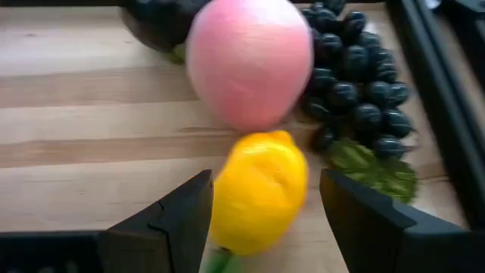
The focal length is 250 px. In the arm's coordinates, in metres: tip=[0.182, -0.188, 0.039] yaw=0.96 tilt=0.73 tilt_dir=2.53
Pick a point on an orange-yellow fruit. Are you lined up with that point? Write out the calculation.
Orange-yellow fruit: pixel (260, 183)
Spot straight below the gripper: (269, 182)
Gap right in the picture ≈ -0.004 m
Gap up in the picture ≈ 0.001 m
Picture right, in the arm's axes = (cos(yaw), sin(yaw)) = (cos(0.96), sin(0.96)) = (0.574, 0.819)
Picture up, in the arm's axes = (-sin(yaw), cos(yaw)) = (-0.819, 0.574)
Move = gap right × picture right + gap up × picture up = -0.004 × (0.574, 0.819) + 0.001 × (-0.819, 0.574) = (-0.003, -0.003) m
Goal = tip + move = (0.182, -0.188) + (-0.003, -0.003) = (0.179, -0.191) m
Distance to move = √((-0.003)² + (-0.003)²) = 0.004 m
Lined up (within 0.02 m)? 0.004 < 0.02, so yes
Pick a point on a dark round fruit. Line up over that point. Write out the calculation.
Dark round fruit: pixel (396, 123)
Spot straight below the gripper: (269, 182)
Gap right in the picture ≈ 0.087 m
Gap up in the picture ≈ 0.044 m
Picture right, in the arm's axes = (cos(yaw), sin(yaw)) = (cos(0.96), sin(0.96)) = (0.574, 0.819)
Picture up, in the arm's axes = (-sin(yaw), cos(yaw)) = (-0.819, 0.574)
Move = gap right × picture right + gap up × picture up = 0.087 × (0.574, 0.819) + 0.044 × (-0.819, 0.574) = (0.014, 0.097) m
Goal = tip + move = (0.182, -0.188) + (0.014, 0.097) = (0.196, -0.091) m
Distance to move = √(0.014² + 0.097²) = 0.098 m
Already lined up (within 0.02 m)? 0.098 ≥ 0.02, so no
